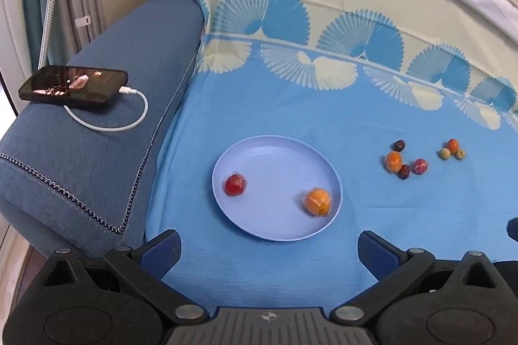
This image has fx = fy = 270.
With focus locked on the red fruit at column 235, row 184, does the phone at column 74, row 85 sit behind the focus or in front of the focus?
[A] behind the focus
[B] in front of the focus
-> B
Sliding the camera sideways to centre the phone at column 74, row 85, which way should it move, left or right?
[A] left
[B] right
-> A
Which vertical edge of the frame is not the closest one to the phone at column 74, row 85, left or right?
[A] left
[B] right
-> B
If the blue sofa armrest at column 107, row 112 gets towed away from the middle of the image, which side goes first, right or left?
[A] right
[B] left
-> B
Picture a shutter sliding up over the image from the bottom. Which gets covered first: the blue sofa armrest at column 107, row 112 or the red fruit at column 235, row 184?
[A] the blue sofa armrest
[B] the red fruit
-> B
